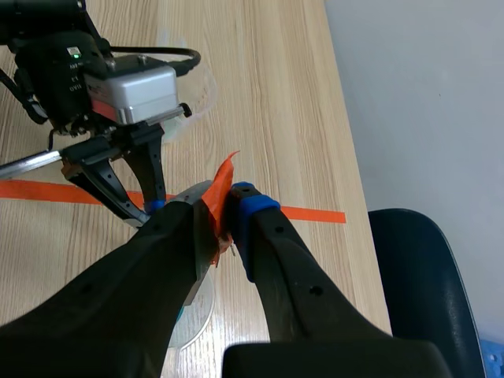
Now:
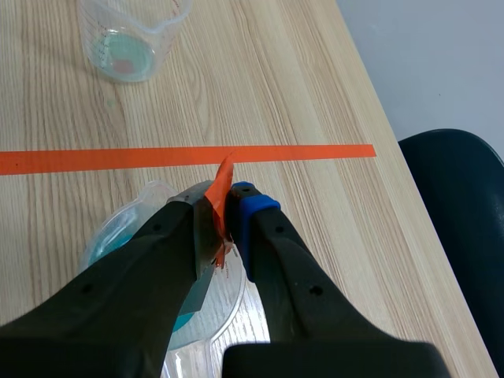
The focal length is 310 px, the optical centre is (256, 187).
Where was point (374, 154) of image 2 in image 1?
[344, 221]
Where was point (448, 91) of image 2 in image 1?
[435, 166]
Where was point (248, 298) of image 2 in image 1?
[215, 321]
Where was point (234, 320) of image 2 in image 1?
[200, 337]
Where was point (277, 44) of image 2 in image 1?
[282, 118]
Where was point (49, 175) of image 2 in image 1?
[89, 205]
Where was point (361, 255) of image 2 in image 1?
hidden
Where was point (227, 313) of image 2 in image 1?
[197, 331]
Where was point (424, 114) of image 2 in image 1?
[412, 180]
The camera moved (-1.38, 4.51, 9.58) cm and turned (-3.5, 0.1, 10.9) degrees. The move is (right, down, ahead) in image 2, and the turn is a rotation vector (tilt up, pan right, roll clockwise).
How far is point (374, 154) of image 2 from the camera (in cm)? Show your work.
In image 1: (344, 221)
Lens distortion: small
With the camera's turn undone = (344, 221) rotated by (3.5, -0.1, -10.9) degrees = (346, 185)
Parallax in y = 185 - 154 = 31 px
Pixels from centre = 185 - 187 = -2 px
Depth = (focal length * move down - pixels from centre * move ahead) / parallax = (310 * 4.51 - (-2) * 9.58) / 31 = (1398.1 - (-19.16)) / 31 = 1417.26 / 31 = 45.7 cm
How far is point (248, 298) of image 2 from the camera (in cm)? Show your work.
In image 1: (215, 321)
Lens distortion: small
With the camera's turn undone = (215, 321) rotated by (3.5, -0.1, -10.9) degrees = (239, 304)
Parallax in x = 239 - 248 = -9 px, too small to triangulate
Estimated depth ~ 28.8 cm
